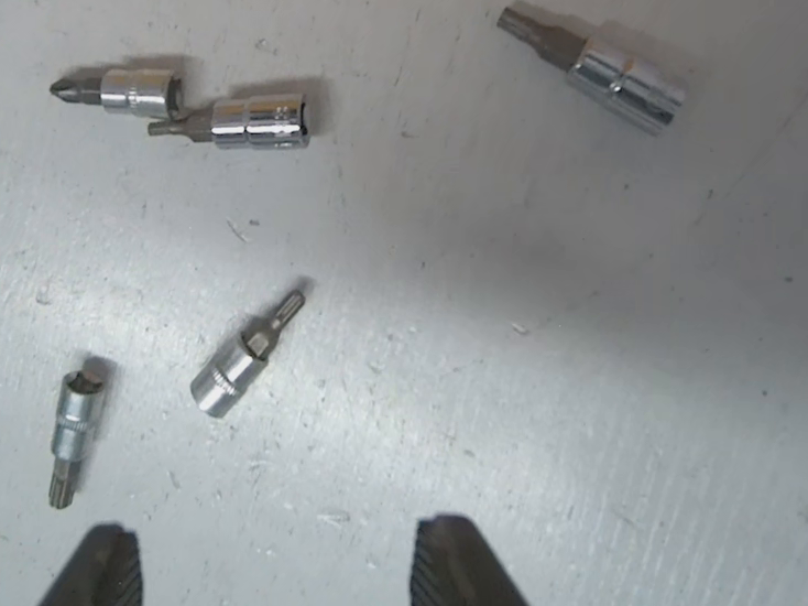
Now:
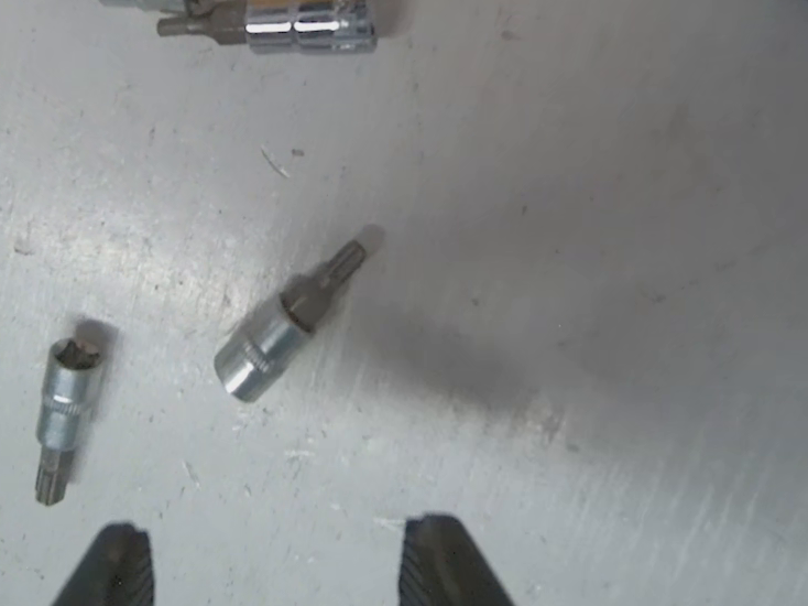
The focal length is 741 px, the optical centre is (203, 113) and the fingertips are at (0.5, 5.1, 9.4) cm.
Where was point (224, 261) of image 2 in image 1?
[199, 307]
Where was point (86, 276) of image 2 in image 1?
[92, 320]
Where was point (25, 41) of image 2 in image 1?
[48, 138]
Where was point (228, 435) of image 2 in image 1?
[203, 449]
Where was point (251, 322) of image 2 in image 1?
[219, 355]
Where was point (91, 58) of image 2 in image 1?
[98, 151]
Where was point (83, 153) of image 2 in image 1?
[91, 224]
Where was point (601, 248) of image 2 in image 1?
[480, 294]
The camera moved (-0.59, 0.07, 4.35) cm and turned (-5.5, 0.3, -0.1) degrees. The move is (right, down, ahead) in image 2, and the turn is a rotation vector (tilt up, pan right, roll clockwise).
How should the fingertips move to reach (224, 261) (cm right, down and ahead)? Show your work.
Match in image 1: (199, 307)
Lens distortion: small
Without the rotation = (199, 307) rotated by (5.5, -0.3, 0.1) degrees = (195, 233)
Shift in x = 195 - 224 = -29 px
Pixels from centre = 195 - 203 = -8 px
Depth = (focal length × move right - pixels from centre × move ahead) / shift = (741 × (-0.59) - (-8) × 4.35) / (-29) = (-437.19 - (-34.8)) / (-29) = -402.39 / (-29) = 13.9 cm
Right of the camera ≈ 0.4 cm
Down from the camera ≈ 2.6 cm
From the fingertips = (right, down, depth) - fingertips = (0.4, 2.6, 13.9) - (0.5, 5.1, 9.4) = (-0.1, -2.5, 4.5) cm
Between the fingers? no
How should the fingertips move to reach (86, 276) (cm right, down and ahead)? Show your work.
Match in image 1: (92, 320)
Lens distortion: small, but non-square pixels can throw off triangulation
Depth by eye ≈ 14.2 cm
Right of the camera ≈ -2.3 cm
Down from the camera ≈ 2.9 cm
From the fingertips = (right, down, depth) - fingertips = (-2.3, 2.9, 14.2) - (0.5, 5.1, 9.4) = (-2.8, -2.2, 4.8) cm
Between the fingers? no
